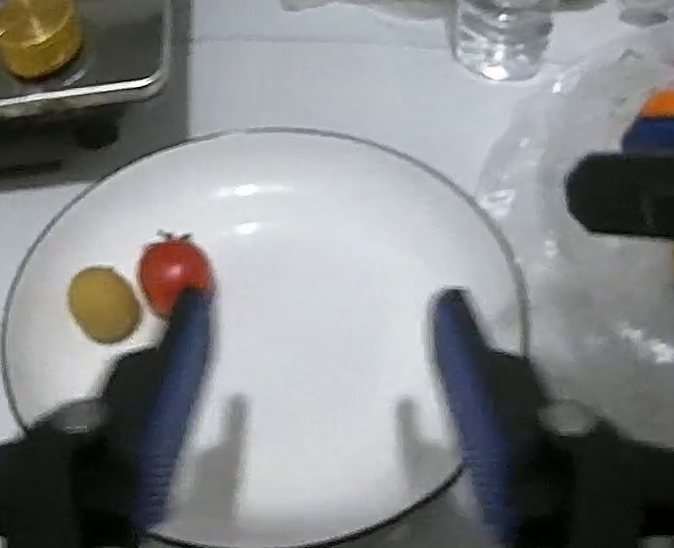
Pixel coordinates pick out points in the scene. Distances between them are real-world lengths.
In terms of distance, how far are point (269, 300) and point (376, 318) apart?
0.132 feet

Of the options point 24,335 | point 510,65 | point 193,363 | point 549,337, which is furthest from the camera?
point 510,65

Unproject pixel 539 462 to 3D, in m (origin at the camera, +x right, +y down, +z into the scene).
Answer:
(0.027, 0.026, 0.076)

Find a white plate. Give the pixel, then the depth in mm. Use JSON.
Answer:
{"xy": [341, 207], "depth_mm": 248}

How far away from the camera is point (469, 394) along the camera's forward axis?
0.09 m

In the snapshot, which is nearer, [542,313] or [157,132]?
[542,313]

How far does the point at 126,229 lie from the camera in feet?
0.76

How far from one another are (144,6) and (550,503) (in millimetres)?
263

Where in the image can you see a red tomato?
[172,269]

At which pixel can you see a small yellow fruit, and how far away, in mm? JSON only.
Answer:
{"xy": [99, 303], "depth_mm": 195}

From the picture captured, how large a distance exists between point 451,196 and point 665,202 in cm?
12.5

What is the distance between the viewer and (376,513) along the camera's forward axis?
153mm

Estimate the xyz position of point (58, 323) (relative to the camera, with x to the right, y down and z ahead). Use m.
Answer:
(-0.098, 0.021, 0.197)

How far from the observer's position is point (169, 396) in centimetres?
9.0

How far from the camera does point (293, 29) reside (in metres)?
0.39

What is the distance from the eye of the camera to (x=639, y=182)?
112 mm

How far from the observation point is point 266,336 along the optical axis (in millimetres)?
215

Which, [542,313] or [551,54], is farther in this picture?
[551,54]

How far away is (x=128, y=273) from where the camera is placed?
0.743ft

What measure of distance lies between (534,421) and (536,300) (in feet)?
0.50
